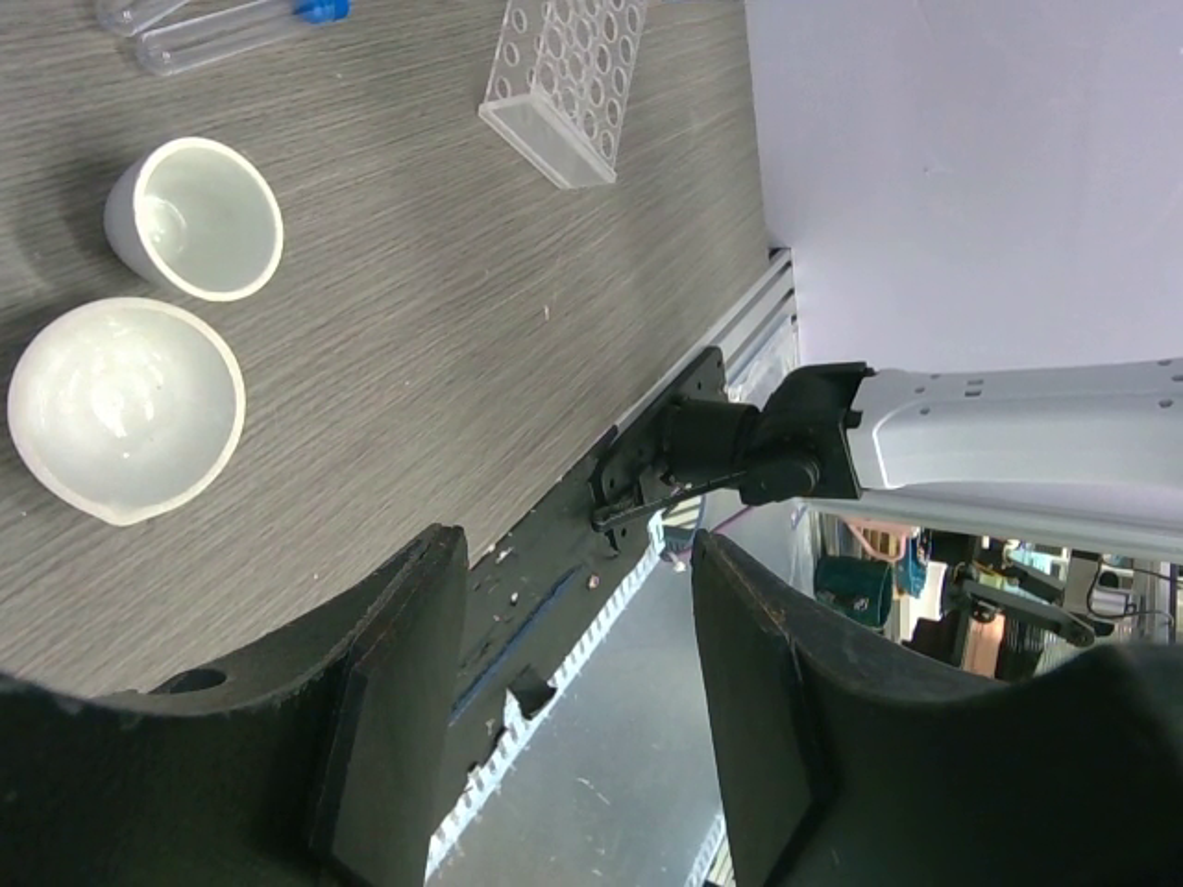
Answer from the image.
With the gripper opened to 16 centimetres, will the small white round dish at (124, 392) fit between the fingers? Write 1 for yes and 0 for no.
Answer: 1
Can you tell how far the small white round dish at (124, 392) is from the camera?
Answer: 21.8 centimetres.
